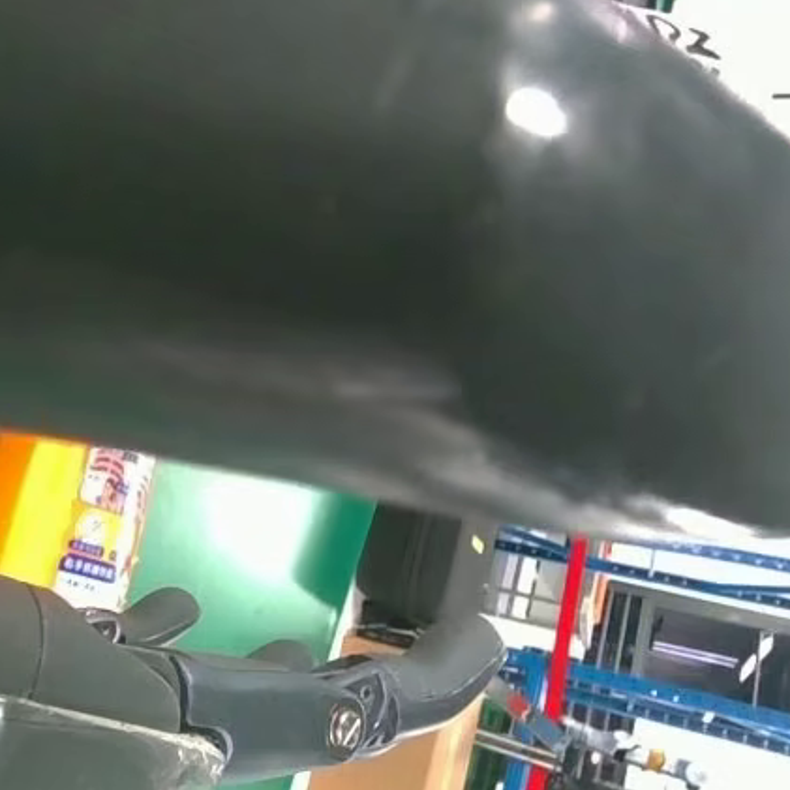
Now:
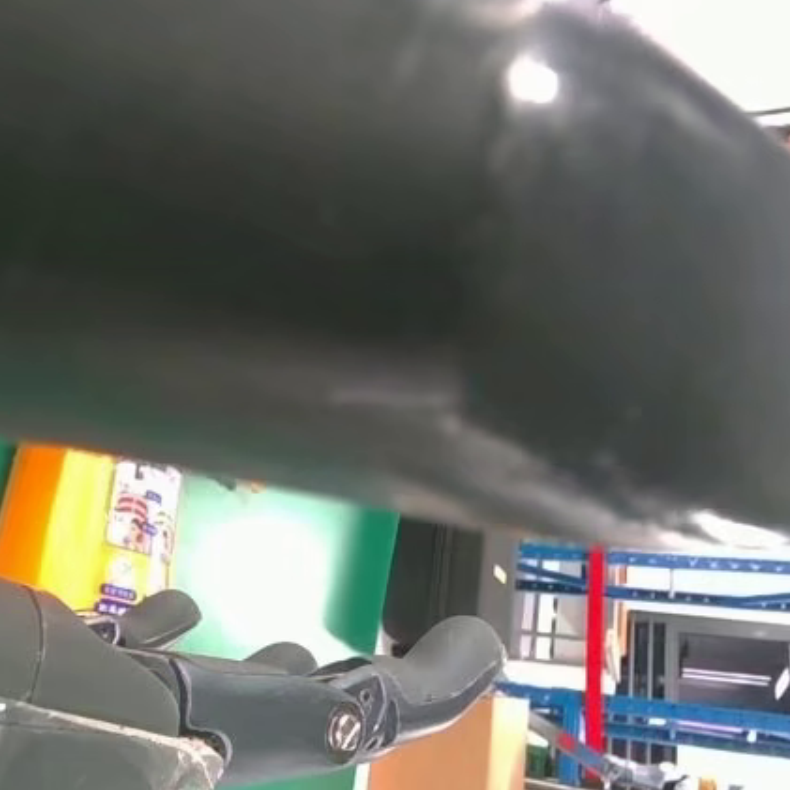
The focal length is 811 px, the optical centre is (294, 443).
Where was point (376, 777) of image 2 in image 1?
hidden
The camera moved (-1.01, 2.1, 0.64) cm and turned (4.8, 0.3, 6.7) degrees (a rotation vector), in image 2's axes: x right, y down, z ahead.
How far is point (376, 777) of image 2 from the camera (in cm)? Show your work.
Match in image 1: hidden, so can't triangulate
Depth by eye ≈ 79.3 cm
